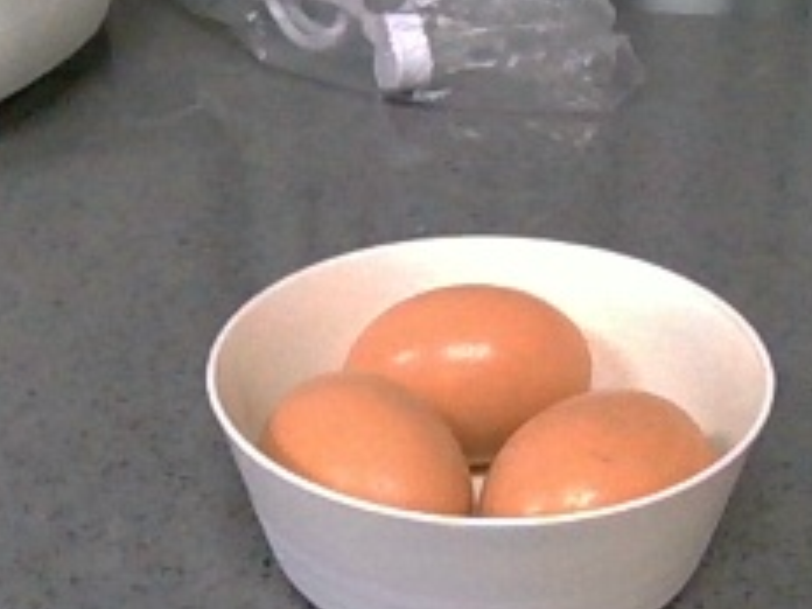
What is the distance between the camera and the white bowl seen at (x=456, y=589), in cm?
In camera coordinates, the white bowl seen at (x=456, y=589) has a depth of 26.0 cm.

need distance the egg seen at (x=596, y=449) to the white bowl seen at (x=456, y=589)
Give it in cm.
The actual distance between the egg seen at (x=596, y=449) and the white bowl seen at (x=456, y=589) is close to 3.9 cm.

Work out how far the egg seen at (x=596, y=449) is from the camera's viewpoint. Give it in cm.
Relative to the camera, the egg seen at (x=596, y=449) sits at a depth of 27.1 cm.

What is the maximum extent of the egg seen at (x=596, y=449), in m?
Measured along its longest side, the egg seen at (x=596, y=449) is about 0.042 m.

